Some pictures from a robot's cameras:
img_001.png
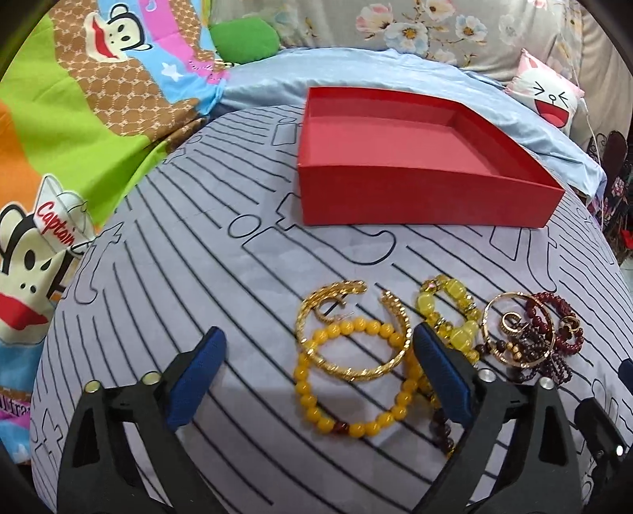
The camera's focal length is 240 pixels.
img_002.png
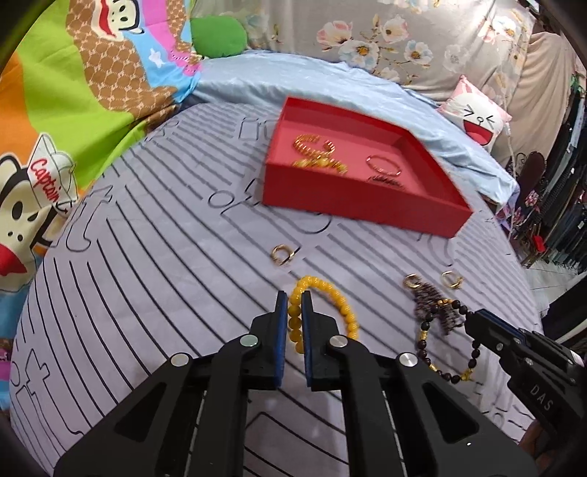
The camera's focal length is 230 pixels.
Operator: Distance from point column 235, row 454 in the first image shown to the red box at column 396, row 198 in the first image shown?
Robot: roughly 172 millimeters
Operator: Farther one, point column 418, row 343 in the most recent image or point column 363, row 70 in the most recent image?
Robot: point column 363, row 70 in the most recent image
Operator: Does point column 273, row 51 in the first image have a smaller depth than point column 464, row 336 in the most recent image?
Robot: no
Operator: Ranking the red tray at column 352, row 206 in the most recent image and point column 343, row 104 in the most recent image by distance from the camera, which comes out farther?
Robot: point column 343, row 104 in the most recent image
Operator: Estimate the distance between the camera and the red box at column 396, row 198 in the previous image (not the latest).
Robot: roughly 147 millimeters
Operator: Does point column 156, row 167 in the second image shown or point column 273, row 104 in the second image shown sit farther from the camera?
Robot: point column 273, row 104 in the second image shown
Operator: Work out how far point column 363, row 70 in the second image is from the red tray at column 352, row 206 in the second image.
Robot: roughly 1205 millimeters
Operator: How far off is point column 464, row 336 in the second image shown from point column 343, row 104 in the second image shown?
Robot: roughly 517 millimeters
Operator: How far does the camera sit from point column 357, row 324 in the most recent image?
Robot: roughly 156 millimeters
